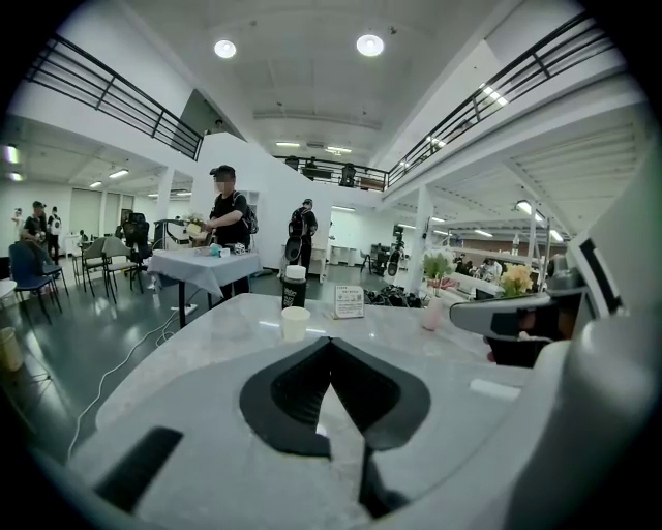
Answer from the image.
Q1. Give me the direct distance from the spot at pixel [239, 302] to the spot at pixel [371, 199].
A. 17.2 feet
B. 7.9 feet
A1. A. 17.2 feet

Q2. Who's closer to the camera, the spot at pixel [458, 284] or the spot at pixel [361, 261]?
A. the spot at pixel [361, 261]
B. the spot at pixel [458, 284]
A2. B. the spot at pixel [458, 284]

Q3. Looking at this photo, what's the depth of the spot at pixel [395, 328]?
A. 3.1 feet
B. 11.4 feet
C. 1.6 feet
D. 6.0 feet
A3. C. 1.6 feet

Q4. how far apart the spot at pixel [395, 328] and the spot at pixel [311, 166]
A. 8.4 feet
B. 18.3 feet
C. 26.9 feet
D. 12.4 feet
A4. B. 18.3 feet

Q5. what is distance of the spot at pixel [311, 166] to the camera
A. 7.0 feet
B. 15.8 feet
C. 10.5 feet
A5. B. 15.8 feet

